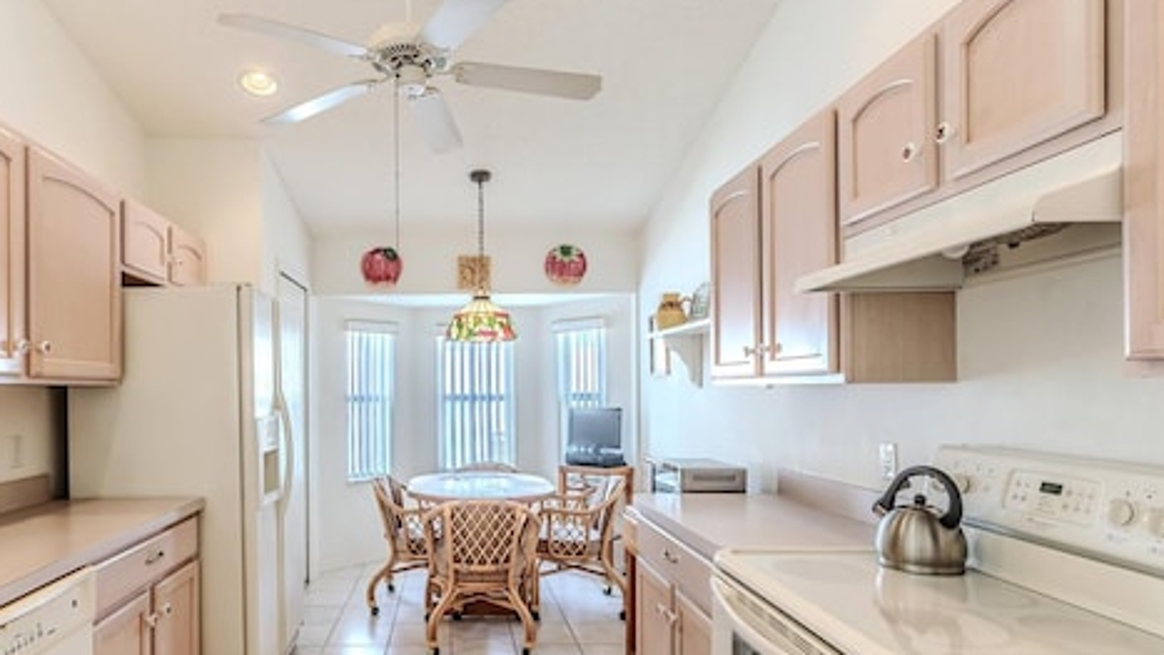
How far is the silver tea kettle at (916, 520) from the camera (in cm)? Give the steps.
Edges: (921, 465), (921, 575)
Physical size ≈ 25.5 cm
Size in the image = 575 − 465 = 110 px
Focal length ≈ 670 px
Depth = focal length × physical size ÷ size in the image = 670 × 25.5 ÷ 110 = 155.3 cm
